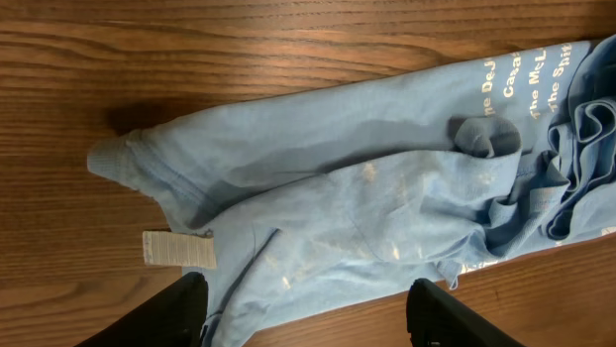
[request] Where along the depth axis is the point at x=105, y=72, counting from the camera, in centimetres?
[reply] Roughly 17.7 centimetres.
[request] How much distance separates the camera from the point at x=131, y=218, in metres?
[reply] Maybe 0.209 metres.
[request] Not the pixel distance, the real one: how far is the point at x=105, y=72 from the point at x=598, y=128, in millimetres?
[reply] 336 millimetres
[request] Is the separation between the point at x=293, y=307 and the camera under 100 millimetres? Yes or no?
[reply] no
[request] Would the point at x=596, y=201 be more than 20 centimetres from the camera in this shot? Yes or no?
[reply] yes
